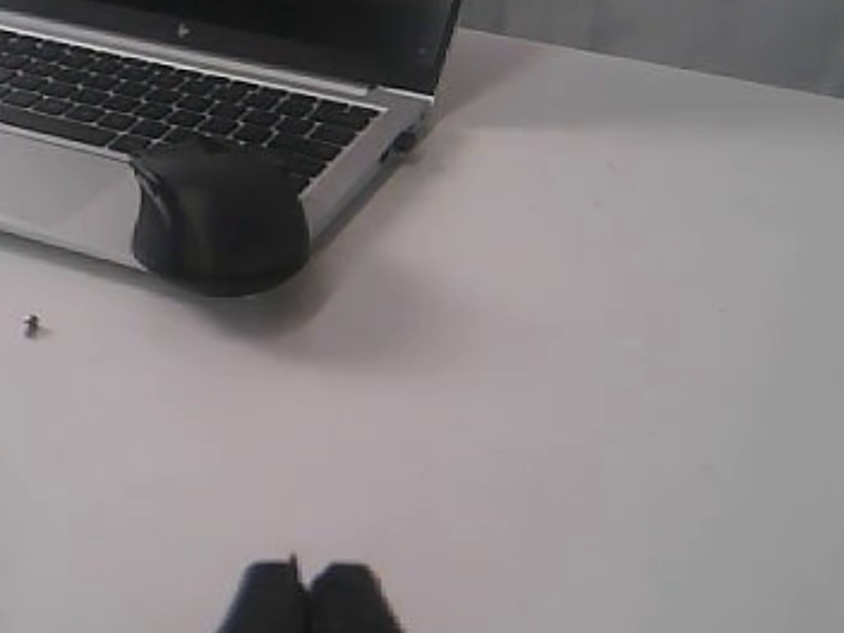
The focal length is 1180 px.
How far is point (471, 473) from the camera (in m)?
0.388
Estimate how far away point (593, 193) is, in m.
0.562
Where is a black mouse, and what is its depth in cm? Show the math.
Location: (219, 231)
Endpoints: (137, 218), (305, 218)
Size in pixels = 305 - 137 = 168 px
Actual size ≈ 6.5 cm
Distance = focal length · actual size / size in pixels = 1180 · 6.5 / 168 = 45.7 cm
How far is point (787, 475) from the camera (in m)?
0.395
